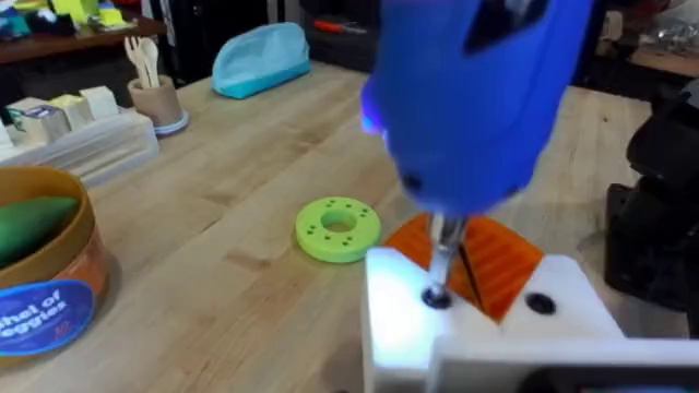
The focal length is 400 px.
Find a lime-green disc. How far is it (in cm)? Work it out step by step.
Position in the image: (339, 223)
Edge pixels: (296, 230), (379, 230)
Size in the image = 379 - 296 = 83 px
Actual size ~ 8.5 cm
Depth = focal length * actual size / size in the image = 400 * 8.5 / 83 = 41.0 cm
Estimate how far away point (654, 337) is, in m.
0.341
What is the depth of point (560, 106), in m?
0.741
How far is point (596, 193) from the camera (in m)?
0.516
